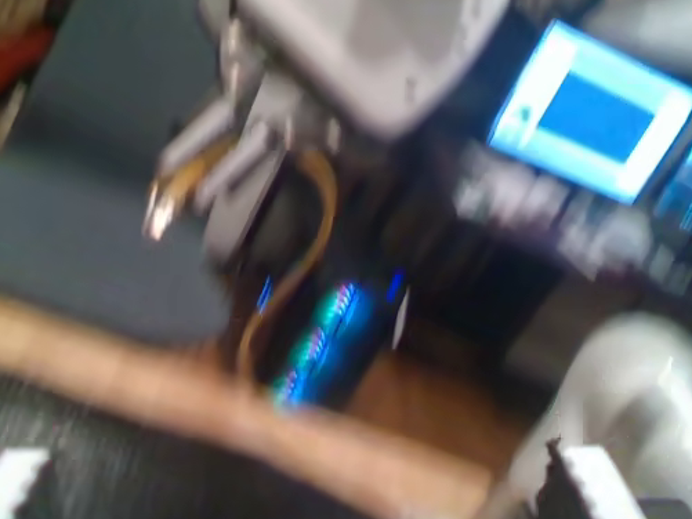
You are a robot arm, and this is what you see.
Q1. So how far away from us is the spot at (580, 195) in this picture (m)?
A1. Around 2.265 m

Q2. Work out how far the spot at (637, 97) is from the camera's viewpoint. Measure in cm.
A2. Around 217.7 cm

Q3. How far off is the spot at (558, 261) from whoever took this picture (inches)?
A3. Around 71.6 in

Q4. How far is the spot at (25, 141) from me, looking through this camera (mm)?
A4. Around 1615 mm

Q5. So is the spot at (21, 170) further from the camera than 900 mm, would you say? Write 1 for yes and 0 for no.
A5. 1

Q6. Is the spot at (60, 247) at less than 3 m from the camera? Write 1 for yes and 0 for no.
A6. 1

